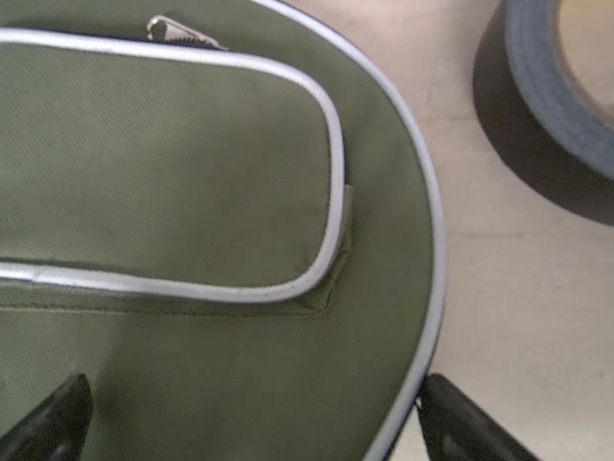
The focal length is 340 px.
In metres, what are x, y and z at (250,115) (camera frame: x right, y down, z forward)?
(-0.021, -0.038, 0.115)

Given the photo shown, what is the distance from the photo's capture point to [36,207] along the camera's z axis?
9.4 centimetres

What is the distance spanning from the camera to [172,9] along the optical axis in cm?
12.3

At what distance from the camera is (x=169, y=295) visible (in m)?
0.101

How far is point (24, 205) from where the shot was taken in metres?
0.093

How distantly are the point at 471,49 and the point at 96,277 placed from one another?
16.3 cm

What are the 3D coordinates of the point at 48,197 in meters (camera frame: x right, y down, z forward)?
(-0.083, -0.010, 0.095)

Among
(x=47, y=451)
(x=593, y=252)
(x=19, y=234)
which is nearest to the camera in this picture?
(x=47, y=451)

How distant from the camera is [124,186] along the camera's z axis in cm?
10.2

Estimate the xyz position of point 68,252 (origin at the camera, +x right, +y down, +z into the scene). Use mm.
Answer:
(-74, 7, 95)

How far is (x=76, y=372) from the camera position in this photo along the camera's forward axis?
0.305 feet

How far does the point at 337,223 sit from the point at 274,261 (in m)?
0.024

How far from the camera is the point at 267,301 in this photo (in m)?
0.107

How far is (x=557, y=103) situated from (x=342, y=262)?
7.8 cm

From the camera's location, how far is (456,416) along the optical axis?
88 millimetres

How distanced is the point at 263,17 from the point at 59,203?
98mm

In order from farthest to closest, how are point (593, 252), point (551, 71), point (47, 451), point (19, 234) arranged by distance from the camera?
point (593, 252) → point (551, 71) → point (19, 234) → point (47, 451)

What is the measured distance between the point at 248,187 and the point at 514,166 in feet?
0.321

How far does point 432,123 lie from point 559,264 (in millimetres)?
64

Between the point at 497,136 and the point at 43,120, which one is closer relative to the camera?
the point at 43,120

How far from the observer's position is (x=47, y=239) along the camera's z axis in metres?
0.094

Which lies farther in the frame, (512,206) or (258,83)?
(512,206)

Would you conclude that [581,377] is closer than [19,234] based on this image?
No
